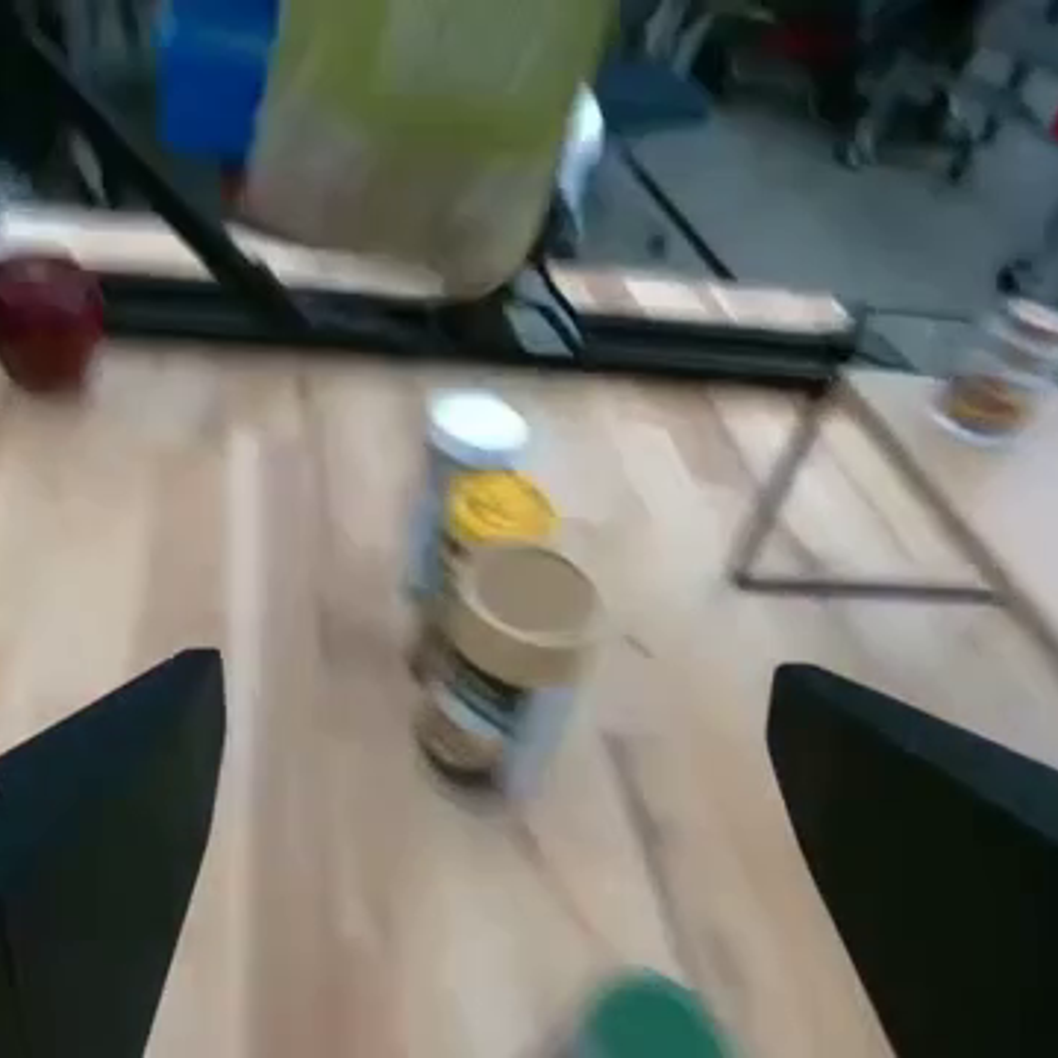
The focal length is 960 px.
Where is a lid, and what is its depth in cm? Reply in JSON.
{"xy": [498, 501], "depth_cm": 41.2}
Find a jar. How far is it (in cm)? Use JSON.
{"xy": [1027, 342], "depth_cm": 41.6}
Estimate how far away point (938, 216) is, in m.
3.68
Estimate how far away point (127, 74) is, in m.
2.38
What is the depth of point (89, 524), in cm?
51.5
